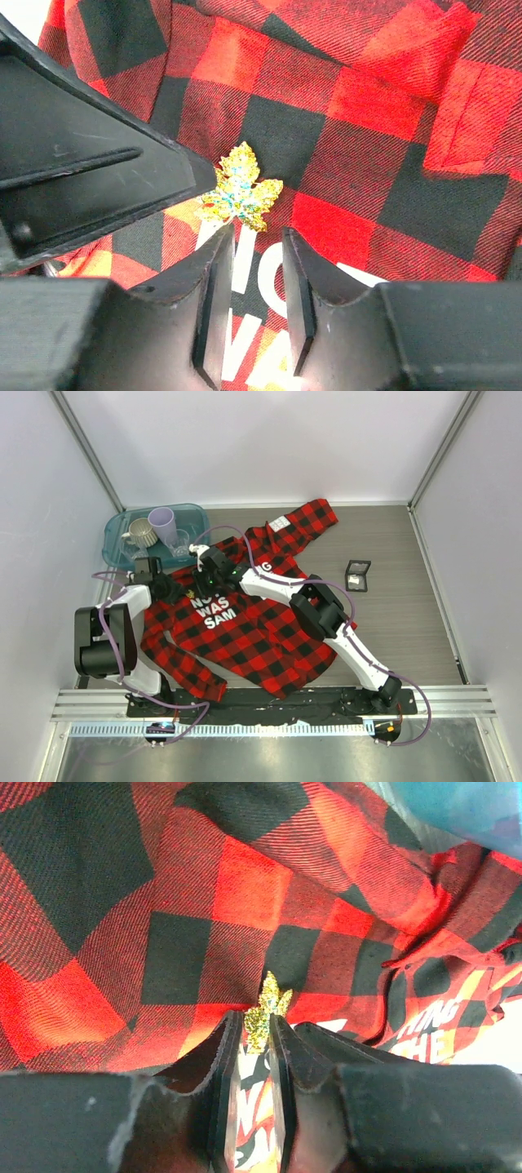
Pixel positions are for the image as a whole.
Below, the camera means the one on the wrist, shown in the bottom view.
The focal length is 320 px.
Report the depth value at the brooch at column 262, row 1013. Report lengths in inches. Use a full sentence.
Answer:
The brooch at column 262, row 1013 sits 6.0 inches from the camera.
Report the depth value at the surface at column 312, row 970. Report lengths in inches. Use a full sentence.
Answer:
The surface at column 312, row 970 sits 7.0 inches from the camera.
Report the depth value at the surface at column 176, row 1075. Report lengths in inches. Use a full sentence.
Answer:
The surface at column 176, row 1075 sits 3.0 inches from the camera.
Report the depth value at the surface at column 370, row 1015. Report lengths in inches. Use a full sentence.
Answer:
The surface at column 370, row 1015 sits 8.9 inches from the camera.
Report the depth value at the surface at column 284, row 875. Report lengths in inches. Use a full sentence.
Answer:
The surface at column 284, row 875 sits 5.1 inches from the camera.
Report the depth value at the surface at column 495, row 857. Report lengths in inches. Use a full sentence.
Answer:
The surface at column 495, row 857 sits 6.0 inches from the camera.
